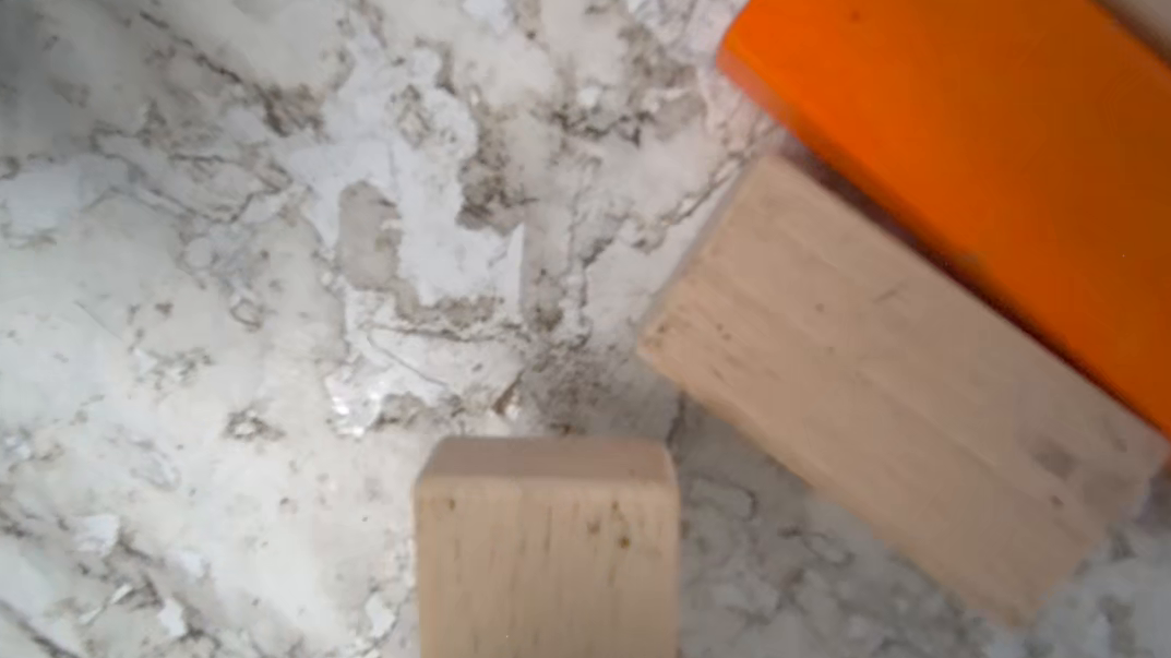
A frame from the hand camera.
longest dimension the smallest tan block at 811,331
Report lengths in mm.
59mm.
What's the depth to the smallest tan block at 811,331? Report lengths in mm.
92mm.
